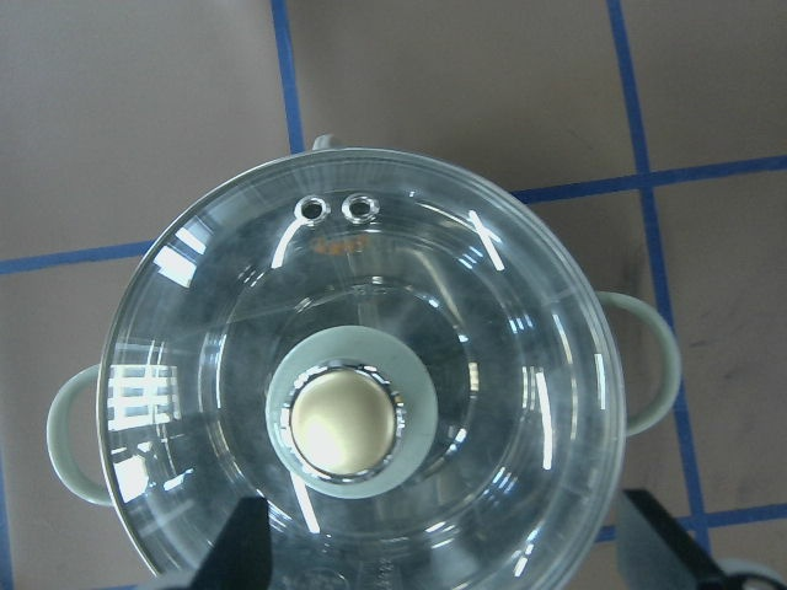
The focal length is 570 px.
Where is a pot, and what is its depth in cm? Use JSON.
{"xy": [357, 341], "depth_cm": 23.5}
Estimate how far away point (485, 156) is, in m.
0.41
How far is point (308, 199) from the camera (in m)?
0.28
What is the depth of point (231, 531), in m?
0.12
